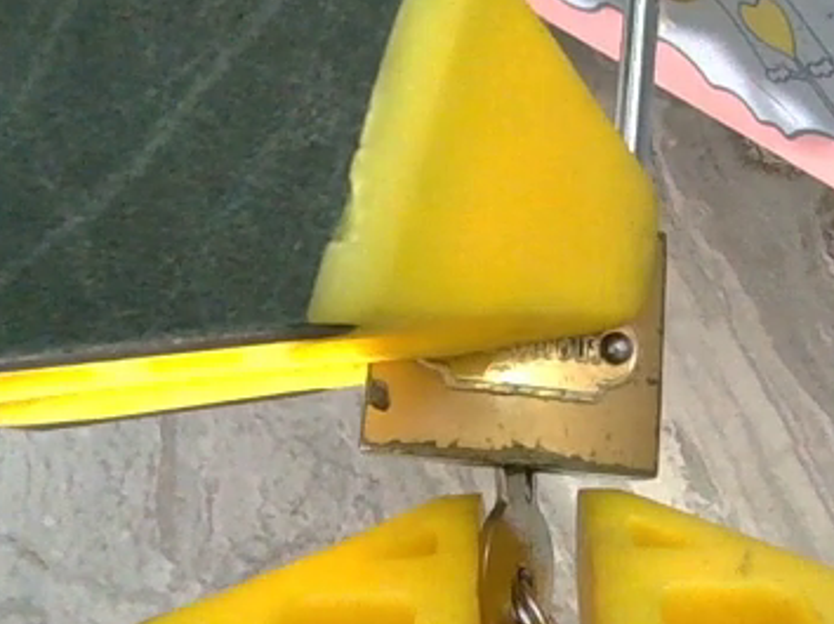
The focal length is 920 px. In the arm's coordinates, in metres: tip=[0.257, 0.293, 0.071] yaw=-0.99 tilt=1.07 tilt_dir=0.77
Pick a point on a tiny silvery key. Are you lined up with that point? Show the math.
Tiny silvery key: at (510, 549)
Going straight down, the gripper lands at: (544, 541)
Gap right in the picture ≈ 0.002 m
Gap up in the picture ≈ -0.004 m
Picture right, in the arm's axes = (cos(yaw), sin(yaw)) = (cos(-0.99), sin(-0.99)) = (0.549, -0.836)
Picture up, in the arm's axes = (-sin(yaw), cos(yaw)) = (0.836, 0.549)
Move = gap right × picture right + gap up × picture up = 0.002 × (0.549, -0.836) + (-0.004) × (0.836, 0.549) = (-0.002, -0.004) m
Goal = tip + move = (0.257, 0.293) + (-0.002, -0.004) = (0.255, 0.289) m
Distance to move = √((-0.002)² + (-0.004)²) = 0.004 m
Lined up (within 0.02 m)? 0.004 < 0.02, so yes
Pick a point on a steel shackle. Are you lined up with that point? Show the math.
Steel shackle: at (639, 52)
Going straight down, the gripper lands at: (544, 541)
Gap right in the picture ≈ 0.017 m
Gap up in the picture ≈ 0.048 m
Picture right, in the arm's axes = (cos(yaw), sin(yaw)) = (cos(-0.99), sin(-0.99)) = (0.549, -0.836)
Picture up, in the arm's axes = (-sin(yaw), cos(yaw)) = (0.836, 0.549)
Move = gap right × picture right + gap up × picture up = 0.017 × (0.549, -0.836) + 0.048 × (0.836, 0.549) = (0.049, 0.012) m
Goal = tip + move = (0.257, 0.293) + (0.049, 0.012) = (0.306, 0.305) m
Distance to move = √(0.049² + 0.012²) = 0.050 m
Lined up (within 0.02 m)? 0.050 ≥ 0.02, so no
